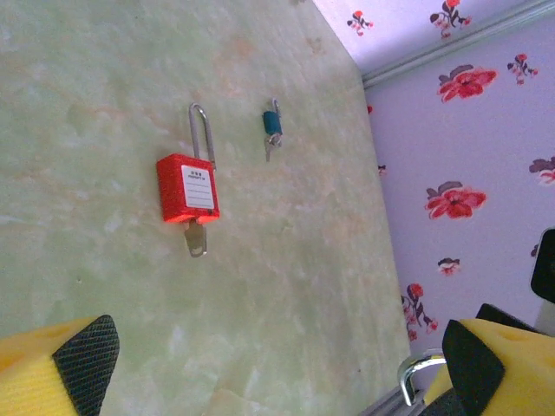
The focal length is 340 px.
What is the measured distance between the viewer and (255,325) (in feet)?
0.96

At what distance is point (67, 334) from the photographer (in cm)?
7.8

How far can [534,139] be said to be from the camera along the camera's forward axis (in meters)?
0.67

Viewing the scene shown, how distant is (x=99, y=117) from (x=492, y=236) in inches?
28.51

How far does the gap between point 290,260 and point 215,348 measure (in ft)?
0.46

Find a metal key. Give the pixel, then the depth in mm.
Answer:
(196, 238), 247 mm

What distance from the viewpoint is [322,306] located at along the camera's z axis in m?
0.40

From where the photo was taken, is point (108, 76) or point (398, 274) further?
point (398, 274)

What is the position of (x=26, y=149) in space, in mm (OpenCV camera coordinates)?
(-131, -30, 175)

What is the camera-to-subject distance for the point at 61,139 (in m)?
0.19

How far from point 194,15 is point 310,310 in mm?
327

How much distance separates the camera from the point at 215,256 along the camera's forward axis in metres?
0.27

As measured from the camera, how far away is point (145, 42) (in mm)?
264

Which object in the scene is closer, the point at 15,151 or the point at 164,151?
the point at 15,151

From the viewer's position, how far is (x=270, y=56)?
44.7 centimetres

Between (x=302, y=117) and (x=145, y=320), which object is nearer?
(x=145, y=320)

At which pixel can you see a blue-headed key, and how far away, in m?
(272, 128), 0.388 m

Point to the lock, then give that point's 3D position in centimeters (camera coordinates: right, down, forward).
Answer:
(187, 187), at (-6.3, -1.4, 23.7)

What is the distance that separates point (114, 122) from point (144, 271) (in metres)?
0.10

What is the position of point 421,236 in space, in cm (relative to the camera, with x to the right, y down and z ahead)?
(31.8, 6.3, 75.3)
